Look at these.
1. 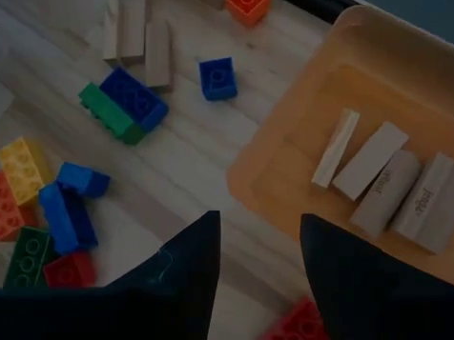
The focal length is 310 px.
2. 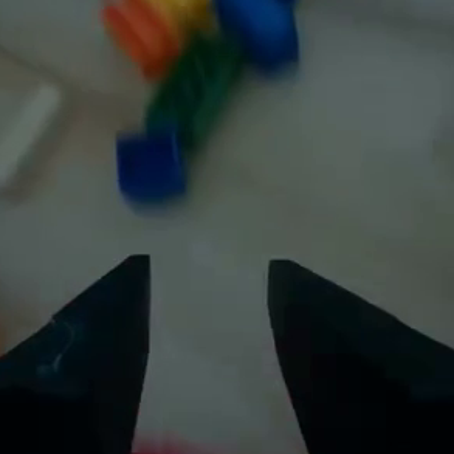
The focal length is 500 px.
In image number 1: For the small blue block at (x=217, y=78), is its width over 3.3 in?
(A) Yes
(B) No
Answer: B
